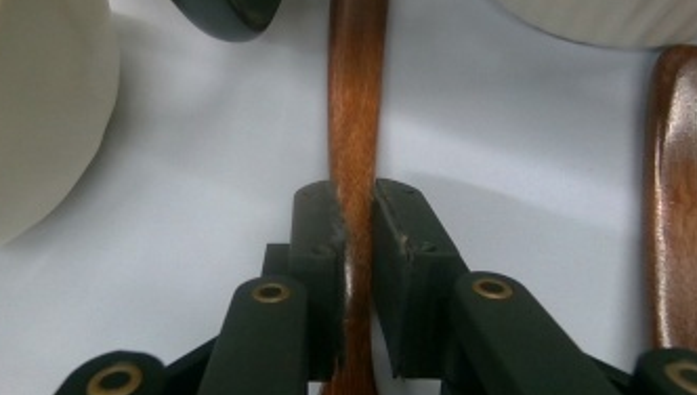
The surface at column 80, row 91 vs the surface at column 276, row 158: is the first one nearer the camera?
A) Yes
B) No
A

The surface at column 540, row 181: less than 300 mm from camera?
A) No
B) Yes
B

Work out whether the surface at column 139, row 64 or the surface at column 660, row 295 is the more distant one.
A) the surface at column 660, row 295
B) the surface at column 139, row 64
B

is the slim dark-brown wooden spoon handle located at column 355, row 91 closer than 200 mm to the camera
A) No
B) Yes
B

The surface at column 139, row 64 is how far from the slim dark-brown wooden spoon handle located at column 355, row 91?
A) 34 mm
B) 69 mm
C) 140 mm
B

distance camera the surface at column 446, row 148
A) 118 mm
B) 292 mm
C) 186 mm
A

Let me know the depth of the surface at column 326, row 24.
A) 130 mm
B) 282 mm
A

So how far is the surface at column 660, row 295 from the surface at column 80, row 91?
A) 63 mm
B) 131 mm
B

